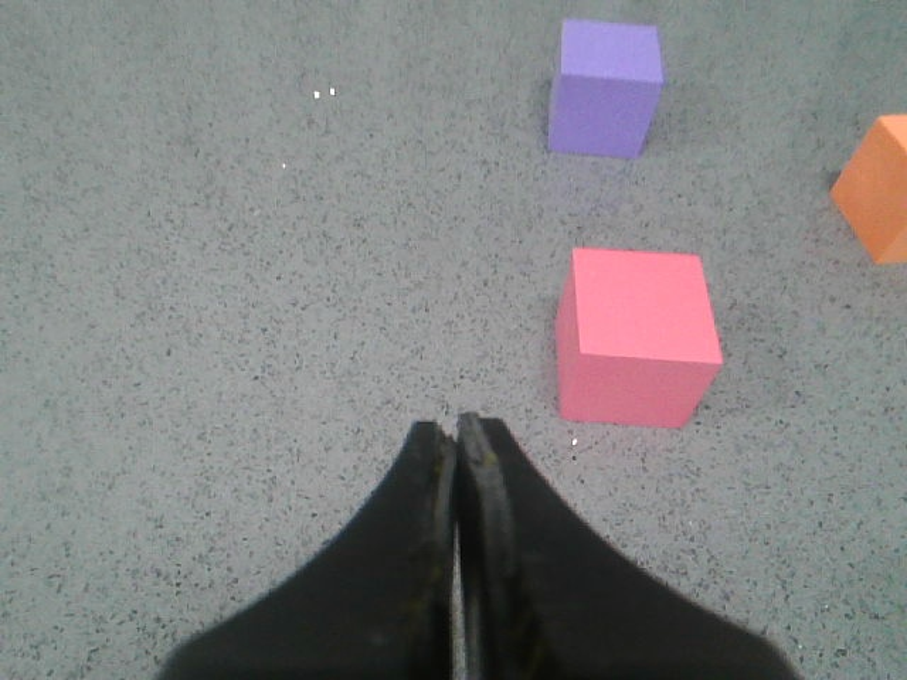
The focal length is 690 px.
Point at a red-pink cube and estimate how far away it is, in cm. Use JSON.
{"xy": [638, 336], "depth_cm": 29.8}
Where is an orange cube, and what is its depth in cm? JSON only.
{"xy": [870, 187], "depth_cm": 40.6}
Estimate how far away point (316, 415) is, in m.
0.34
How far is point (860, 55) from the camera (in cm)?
53.6
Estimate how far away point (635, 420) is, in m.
0.34
